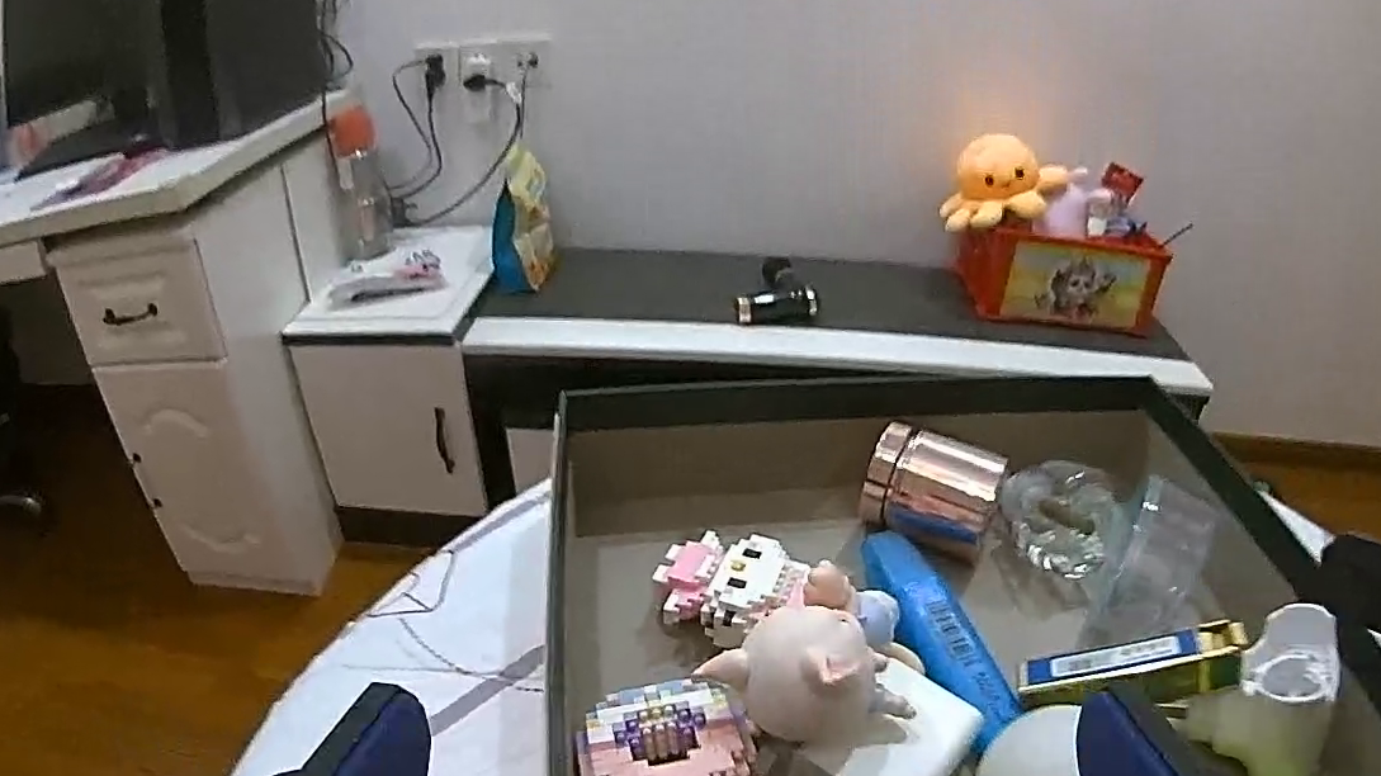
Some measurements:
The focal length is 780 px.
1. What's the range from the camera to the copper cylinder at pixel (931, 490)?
Around 302 millimeters
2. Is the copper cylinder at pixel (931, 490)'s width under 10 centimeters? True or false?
True
